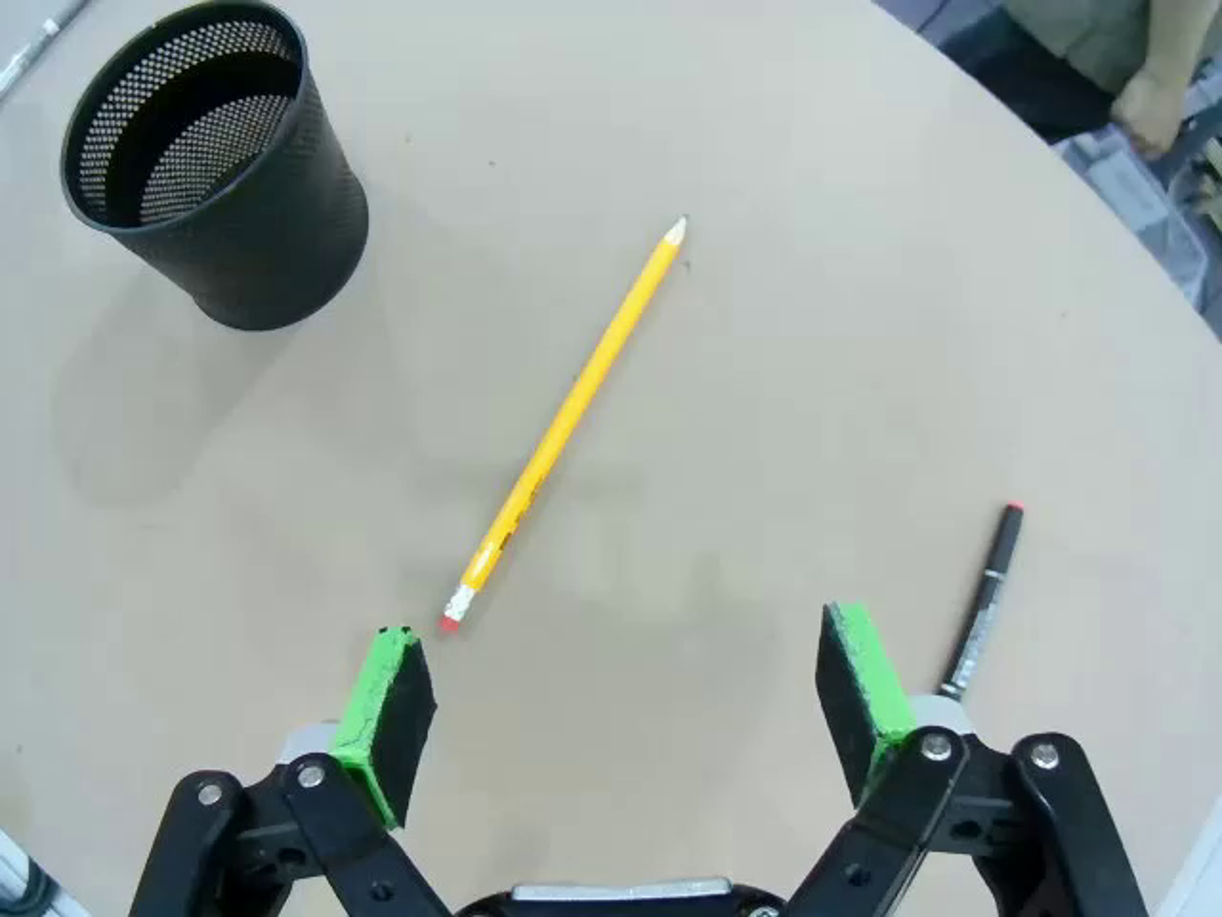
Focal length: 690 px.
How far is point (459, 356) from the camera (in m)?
0.246
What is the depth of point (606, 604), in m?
0.246
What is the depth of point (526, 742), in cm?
23.7
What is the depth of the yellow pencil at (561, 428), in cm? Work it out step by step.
Real size ≈ 18.0 cm
Opposite edges: (443, 629), (685, 219)
Size in pixels = √((685 - 443)² + (629 - 219)²) = 476 px
Distance = focal length · real size / size in pixels = 690 · 18.0 / 476 = 26.1 cm
